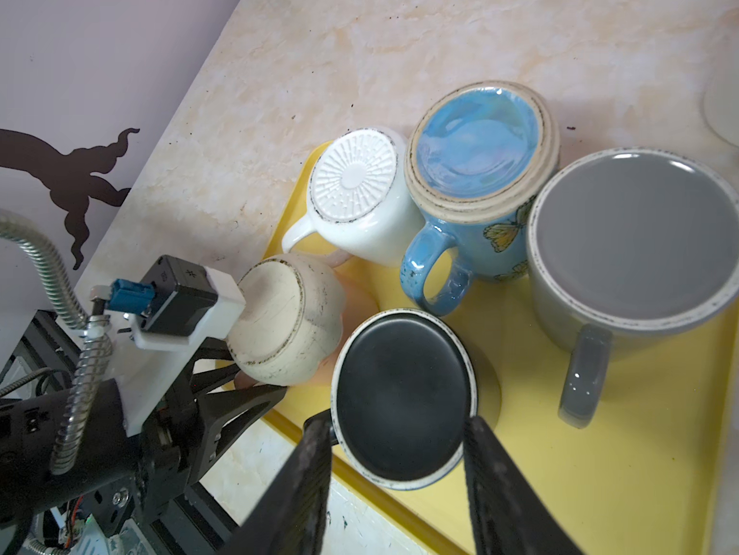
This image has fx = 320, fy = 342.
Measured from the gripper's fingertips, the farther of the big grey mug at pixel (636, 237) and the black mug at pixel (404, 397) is the big grey mug.
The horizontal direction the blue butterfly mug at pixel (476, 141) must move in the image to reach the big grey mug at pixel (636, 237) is right.
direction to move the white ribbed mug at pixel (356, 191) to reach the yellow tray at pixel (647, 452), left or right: right
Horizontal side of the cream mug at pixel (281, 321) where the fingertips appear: right
